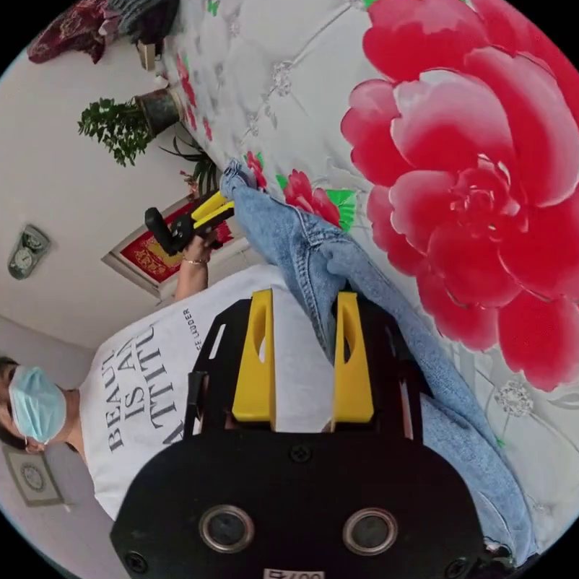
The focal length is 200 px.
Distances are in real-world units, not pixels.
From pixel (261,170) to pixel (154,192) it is 1.44 metres.
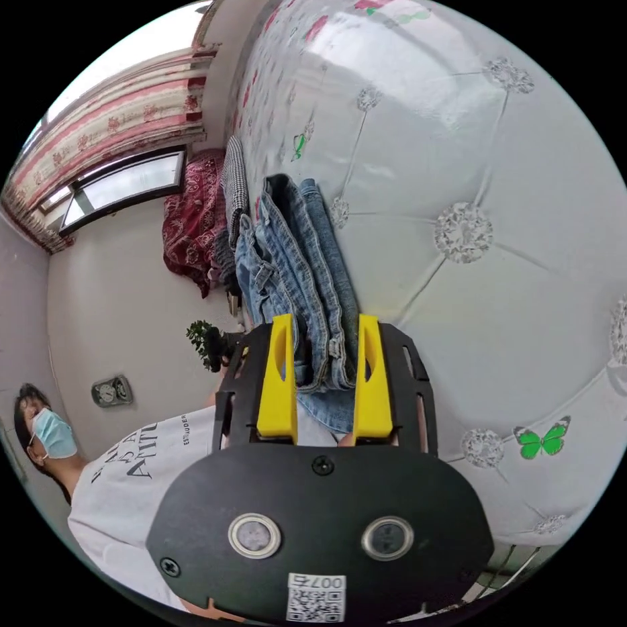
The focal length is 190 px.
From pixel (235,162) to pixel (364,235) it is 0.85 metres.
